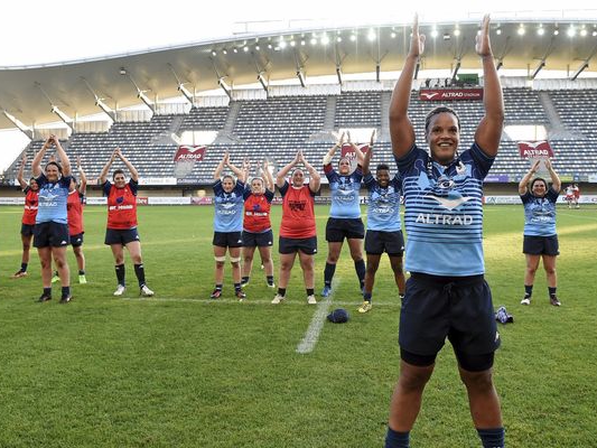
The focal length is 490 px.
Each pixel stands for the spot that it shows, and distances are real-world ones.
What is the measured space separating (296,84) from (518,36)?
22.8 m

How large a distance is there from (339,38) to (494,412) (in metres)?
46.0

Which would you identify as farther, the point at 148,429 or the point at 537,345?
the point at 537,345

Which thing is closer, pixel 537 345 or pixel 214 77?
pixel 537 345

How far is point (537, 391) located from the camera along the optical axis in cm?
415

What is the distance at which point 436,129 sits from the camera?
2.80m

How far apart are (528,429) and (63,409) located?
3577 mm

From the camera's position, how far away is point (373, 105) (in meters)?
49.4

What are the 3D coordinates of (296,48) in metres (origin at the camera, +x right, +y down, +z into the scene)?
(-0.21, -16.71, 46.26)

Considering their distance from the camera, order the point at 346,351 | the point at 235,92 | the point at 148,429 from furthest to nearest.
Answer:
the point at 235,92
the point at 346,351
the point at 148,429

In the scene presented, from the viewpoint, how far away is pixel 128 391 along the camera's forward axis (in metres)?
4.24

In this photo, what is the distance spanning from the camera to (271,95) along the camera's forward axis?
53.6 m

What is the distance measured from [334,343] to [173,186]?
41.5 m

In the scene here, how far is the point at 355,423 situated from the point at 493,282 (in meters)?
6.47

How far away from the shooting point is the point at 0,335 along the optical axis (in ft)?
19.6

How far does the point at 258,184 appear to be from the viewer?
896 cm

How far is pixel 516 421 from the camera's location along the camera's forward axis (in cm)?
362

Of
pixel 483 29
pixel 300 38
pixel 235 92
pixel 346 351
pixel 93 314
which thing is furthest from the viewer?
pixel 235 92

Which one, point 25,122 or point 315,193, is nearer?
point 315,193

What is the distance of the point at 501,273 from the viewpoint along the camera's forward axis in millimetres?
10087

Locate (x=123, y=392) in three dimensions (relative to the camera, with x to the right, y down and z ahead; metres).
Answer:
(-1.51, 1.46, 4.22)

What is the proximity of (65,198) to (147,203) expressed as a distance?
36305 mm

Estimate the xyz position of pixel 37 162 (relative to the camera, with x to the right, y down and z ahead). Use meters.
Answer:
(-4.02, -0.94, 7.53)
